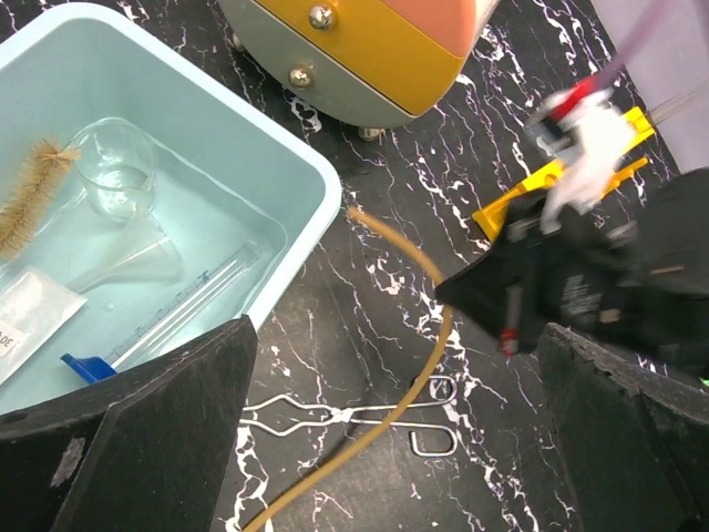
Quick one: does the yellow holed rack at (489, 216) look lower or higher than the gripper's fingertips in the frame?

higher

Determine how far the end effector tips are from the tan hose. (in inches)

13.7 in

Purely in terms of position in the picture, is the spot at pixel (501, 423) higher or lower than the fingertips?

lower

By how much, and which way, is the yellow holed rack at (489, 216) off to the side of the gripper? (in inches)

4.1 in right

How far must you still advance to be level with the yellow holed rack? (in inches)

12.4 in

